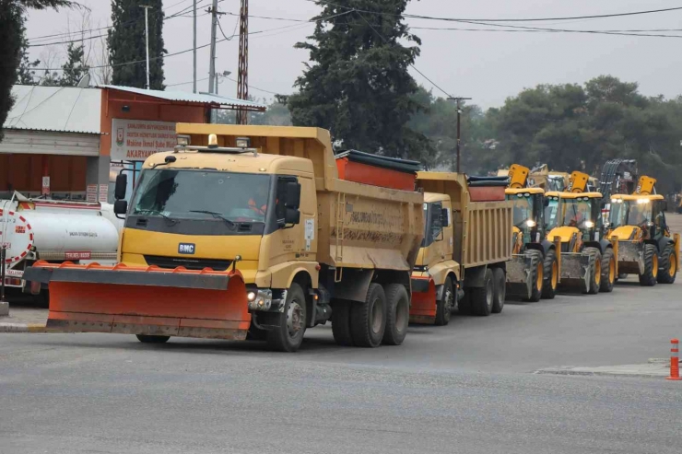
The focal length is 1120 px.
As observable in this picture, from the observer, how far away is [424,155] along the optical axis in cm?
5947

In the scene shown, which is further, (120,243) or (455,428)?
(120,243)

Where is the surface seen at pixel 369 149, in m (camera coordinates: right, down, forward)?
(1.44, -3.96, 57.12)

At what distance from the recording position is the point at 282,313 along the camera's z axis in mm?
14453

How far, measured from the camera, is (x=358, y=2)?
183ft

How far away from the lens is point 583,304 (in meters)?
28.3

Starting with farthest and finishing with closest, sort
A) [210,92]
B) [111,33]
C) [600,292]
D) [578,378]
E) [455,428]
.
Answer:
[111,33] > [210,92] > [600,292] > [578,378] > [455,428]

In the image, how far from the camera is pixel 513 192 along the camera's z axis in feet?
99.2

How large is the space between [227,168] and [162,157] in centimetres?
98

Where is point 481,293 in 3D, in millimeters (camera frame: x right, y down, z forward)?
(3077, 1453, 24422)

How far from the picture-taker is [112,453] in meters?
7.93

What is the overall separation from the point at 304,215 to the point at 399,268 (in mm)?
3319

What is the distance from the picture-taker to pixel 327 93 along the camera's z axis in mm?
57000

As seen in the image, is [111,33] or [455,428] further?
[111,33]

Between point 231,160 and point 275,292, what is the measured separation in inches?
74.2

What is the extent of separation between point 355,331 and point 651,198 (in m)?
21.8

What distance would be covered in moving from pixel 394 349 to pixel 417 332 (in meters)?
3.33

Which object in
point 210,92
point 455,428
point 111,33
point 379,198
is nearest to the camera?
point 455,428

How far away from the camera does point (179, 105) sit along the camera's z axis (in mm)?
33875

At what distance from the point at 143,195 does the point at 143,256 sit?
84 cm

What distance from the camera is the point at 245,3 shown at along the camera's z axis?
40219 mm

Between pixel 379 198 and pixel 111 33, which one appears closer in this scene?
pixel 379 198

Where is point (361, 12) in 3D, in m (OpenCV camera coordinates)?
(1.04, -10.77, 55.97)
